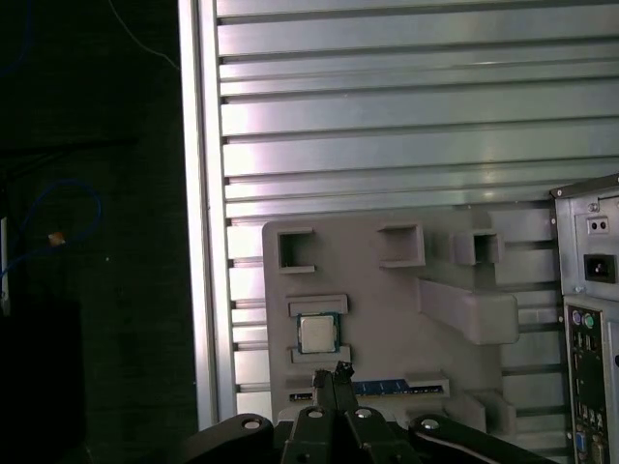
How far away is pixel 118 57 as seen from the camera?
1256 millimetres

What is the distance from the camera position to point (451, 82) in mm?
376

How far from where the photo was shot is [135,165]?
1.244 metres

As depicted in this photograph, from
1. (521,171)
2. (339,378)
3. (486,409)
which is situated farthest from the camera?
(521,171)

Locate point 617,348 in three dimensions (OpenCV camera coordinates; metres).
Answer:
(0.244, 0.088, 0.298)

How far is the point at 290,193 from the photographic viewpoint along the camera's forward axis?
0.374 metres

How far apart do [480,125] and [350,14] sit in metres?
0.168

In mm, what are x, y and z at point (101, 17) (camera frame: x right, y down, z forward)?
(-690, -732, 1262)

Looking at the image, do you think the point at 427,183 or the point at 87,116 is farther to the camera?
the point at 87,116

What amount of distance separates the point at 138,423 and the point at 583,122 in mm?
1381

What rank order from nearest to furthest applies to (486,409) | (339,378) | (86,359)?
(339,378) → (486,409) → (86,359)

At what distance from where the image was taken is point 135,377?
1226 millimetres

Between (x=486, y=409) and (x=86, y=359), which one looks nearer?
(x=486, y=409)

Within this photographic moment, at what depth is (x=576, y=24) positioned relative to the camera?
14.77 inches

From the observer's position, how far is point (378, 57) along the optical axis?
37.7 centimetres

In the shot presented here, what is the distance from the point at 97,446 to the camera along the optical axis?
1.222m

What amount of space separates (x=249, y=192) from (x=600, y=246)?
1.043 feet

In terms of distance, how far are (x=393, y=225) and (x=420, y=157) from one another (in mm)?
88

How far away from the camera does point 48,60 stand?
4.139ft

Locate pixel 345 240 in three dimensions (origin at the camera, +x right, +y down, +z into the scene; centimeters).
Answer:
(3.6, 0.3, 36.5)

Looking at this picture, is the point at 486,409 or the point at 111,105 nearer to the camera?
the point at 486,409

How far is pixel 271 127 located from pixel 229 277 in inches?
6.02

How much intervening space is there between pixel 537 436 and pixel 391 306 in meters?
0.191
